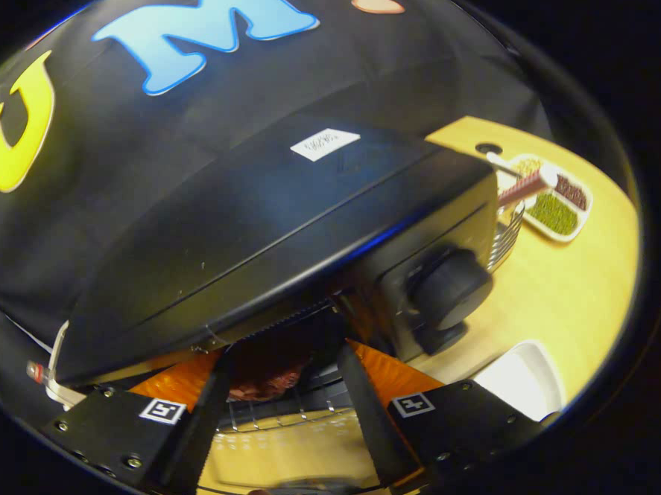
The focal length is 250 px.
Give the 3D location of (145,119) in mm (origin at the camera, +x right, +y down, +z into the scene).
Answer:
(-263, -227, 227)

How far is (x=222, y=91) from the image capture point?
0.255 m

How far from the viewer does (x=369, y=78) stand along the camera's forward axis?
0.312 m

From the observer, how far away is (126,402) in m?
0.044

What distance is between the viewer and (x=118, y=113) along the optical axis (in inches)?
7.69

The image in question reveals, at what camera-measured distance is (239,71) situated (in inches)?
9.57

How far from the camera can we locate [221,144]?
0.305m

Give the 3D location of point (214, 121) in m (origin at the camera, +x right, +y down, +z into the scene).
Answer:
(-0.161, -0.218, 0.280)

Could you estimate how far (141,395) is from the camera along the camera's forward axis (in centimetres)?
5.2

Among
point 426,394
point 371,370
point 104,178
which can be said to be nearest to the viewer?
point 426,394

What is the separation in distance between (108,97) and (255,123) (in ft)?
0.858

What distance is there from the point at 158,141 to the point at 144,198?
0.381ft

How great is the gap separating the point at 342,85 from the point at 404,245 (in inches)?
15.20

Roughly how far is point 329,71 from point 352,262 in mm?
398

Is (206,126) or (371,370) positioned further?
(206,126)

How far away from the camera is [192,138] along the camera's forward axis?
0.280 m

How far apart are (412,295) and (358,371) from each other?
0.051m

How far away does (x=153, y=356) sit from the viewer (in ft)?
0.209

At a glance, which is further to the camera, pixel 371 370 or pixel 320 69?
pixel 320 69

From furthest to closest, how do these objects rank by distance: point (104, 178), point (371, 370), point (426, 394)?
point (104, 178)
point (371, 370)
point (426, 394)

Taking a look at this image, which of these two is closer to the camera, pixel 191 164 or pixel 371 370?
pixel 371 370

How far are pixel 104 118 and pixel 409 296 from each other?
45.7cm

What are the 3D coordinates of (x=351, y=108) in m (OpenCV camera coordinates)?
(0.047, -0.251, 0.322)
